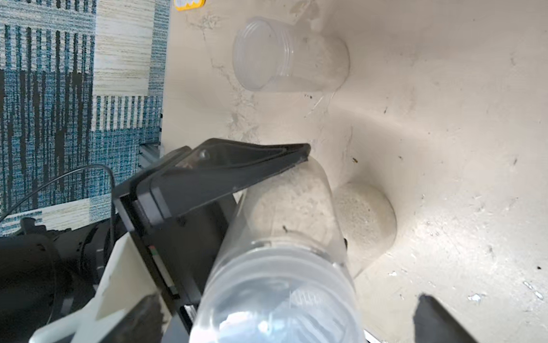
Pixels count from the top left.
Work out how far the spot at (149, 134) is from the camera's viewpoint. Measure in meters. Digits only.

0.767

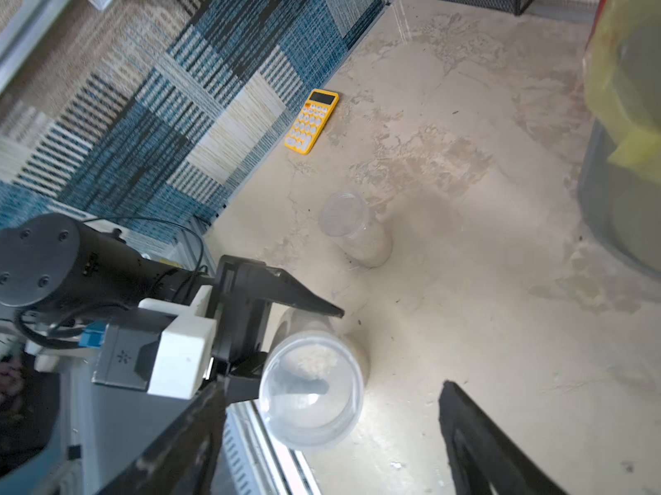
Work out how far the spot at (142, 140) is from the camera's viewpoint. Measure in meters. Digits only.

0.587

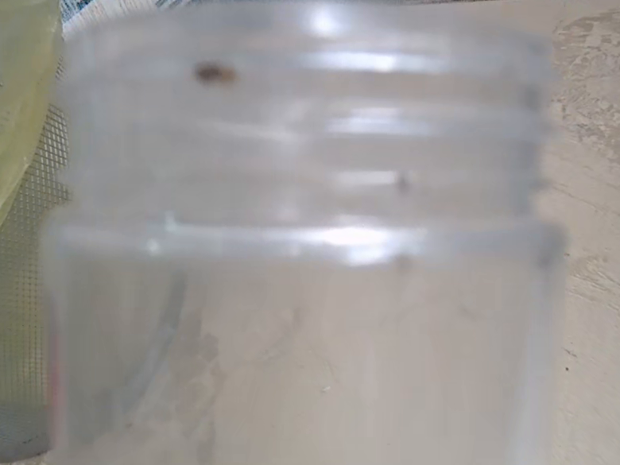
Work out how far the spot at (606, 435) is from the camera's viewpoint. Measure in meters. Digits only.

0.265

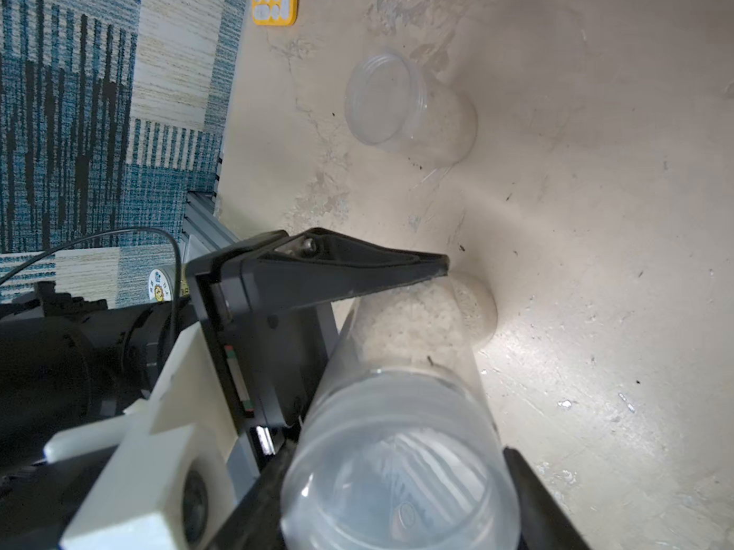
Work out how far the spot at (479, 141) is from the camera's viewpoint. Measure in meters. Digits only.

0.338

